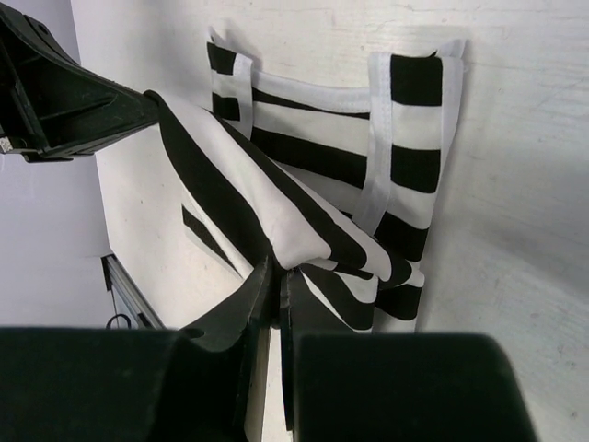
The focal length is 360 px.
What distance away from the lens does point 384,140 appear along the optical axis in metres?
0.177

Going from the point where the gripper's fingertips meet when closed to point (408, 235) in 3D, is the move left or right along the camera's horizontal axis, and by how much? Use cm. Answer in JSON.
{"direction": "right", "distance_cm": 6.4}

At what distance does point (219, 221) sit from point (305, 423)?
0.162m

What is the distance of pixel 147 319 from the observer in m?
0.680

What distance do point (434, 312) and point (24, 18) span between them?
339 millimetres

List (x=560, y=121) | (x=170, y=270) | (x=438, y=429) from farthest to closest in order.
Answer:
(x=170, y=270) → (x=560, y=121) → (x=438, y=429)

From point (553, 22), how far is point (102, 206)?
2.848 ft

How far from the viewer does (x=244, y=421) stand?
0.068 meters

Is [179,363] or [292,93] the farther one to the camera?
[292,93]

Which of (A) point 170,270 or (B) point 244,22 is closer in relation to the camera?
(B) point 244,22

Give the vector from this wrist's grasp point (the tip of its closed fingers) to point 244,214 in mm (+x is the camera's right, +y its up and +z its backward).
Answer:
(-18, 23, -24)

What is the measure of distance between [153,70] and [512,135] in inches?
15.08

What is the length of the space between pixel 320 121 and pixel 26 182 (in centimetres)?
72.2

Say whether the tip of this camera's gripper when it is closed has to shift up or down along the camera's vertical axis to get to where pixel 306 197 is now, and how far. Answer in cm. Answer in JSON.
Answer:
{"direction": "up", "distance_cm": 3.0}

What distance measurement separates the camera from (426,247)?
18.8 cm

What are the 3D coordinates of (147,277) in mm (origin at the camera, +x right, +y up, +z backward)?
(-254, -88, -619)

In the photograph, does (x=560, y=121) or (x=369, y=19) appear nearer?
(x=560, y=121)

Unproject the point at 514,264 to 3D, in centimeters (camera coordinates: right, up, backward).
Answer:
(9.6, -1.7, -15.6)

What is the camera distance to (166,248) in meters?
0.508

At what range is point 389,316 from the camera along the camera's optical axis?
20.7 cm

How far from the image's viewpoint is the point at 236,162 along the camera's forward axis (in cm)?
19.0

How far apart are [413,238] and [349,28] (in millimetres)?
117

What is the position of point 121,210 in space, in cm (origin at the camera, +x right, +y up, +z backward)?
(-31.8, 2.9, -65.5)

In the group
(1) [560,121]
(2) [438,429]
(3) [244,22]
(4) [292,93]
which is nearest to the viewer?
(2) [438,429]

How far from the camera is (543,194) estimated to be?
0.142 m

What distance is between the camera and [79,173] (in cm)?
75.3

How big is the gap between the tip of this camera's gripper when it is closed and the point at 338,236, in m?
0.029
